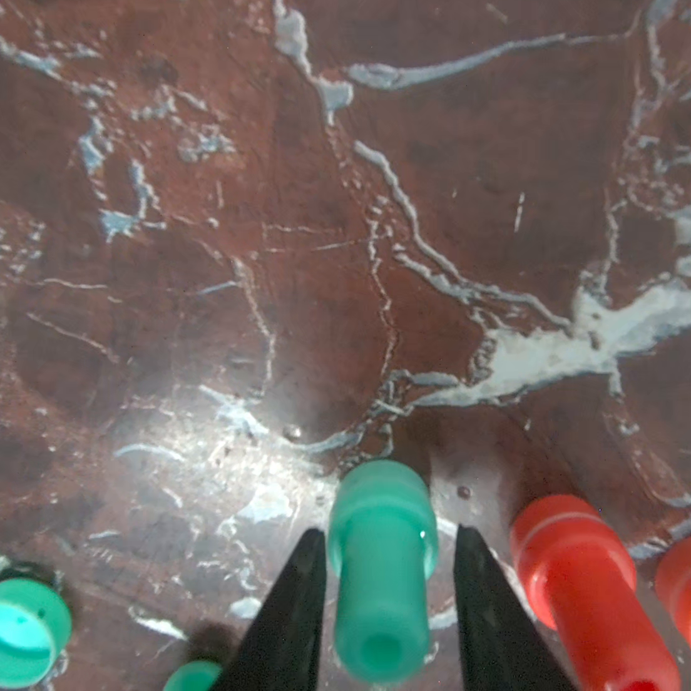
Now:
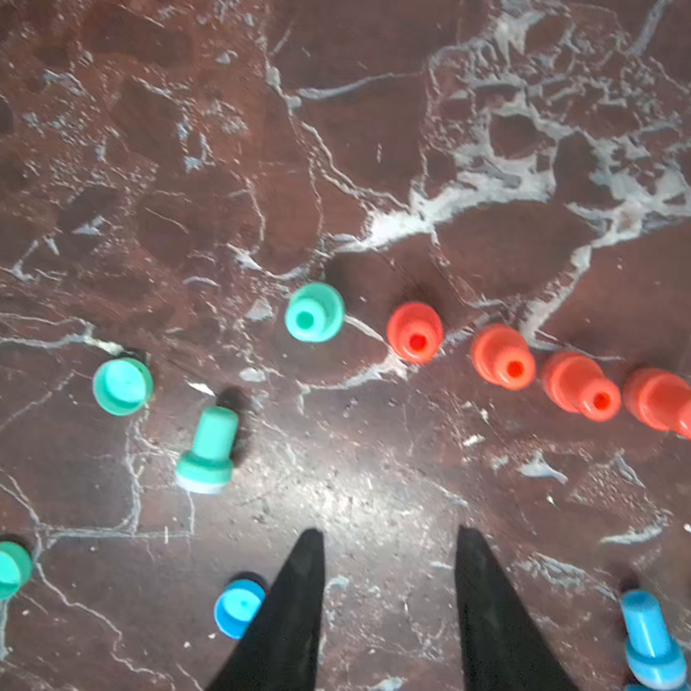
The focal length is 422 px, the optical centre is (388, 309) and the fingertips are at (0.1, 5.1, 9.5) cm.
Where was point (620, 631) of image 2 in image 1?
out of view
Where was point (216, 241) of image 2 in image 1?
[178, 380]
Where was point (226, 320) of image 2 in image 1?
[202, 519]
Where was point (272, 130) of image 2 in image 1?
[289, 157]
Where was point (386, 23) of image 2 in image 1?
out of view
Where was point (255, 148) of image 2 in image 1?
[253, 194]
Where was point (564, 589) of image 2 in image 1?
out of view
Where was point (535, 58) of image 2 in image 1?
out of view
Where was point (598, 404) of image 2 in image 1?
out of view
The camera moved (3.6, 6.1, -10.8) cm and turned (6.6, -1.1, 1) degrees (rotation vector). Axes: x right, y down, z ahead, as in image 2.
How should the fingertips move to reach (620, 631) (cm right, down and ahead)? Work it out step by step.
In image 1: out of view, so can't triangulate
Estimated depth ≈ 23.1 cm
Right of the camera ≈ 12.7 cm
Down from the camera ≈ 16.5 cm
From the fingertips = (right, down, depth) − fingertips = (12.7, 16.5, 23.1) − (0.1, 5.1, 9.5) = (12.6, 11.4, 13.6) cm
Would closing now pinch that exact spot? no
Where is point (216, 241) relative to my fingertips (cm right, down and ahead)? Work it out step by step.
In image 1: (178, 380)
Lens distortion: small
Corrected for the turn = (178, 380) rotated by (-6.6, 1.1, -1) degrees = (184, 434)
Disparity in y = 434 − 241 = 193 px
Pixels from centre = 434 − 309 = 125 px
Depth = (focal length × move down − pixels from centre × move ahead) ÷ disparity = (422 × 6.1 − 125 × (-10.8)) ÷ 193 = (2574.2 − (-1350)) ÷ 193 = 3924.2 ÷ 193 = 20.3 cm
Right of the camera ≈ -8.3 cm
Down from the camera ≈ -3.1 cm
From the fingertips = (right, down, depth) − fingertips = (-8.3, -3.1, 20.3) − (0.1, 5.1, 9.5) = (-8.4, -8.2, 10.8) cm
Would closing now pinch that exact spot? no
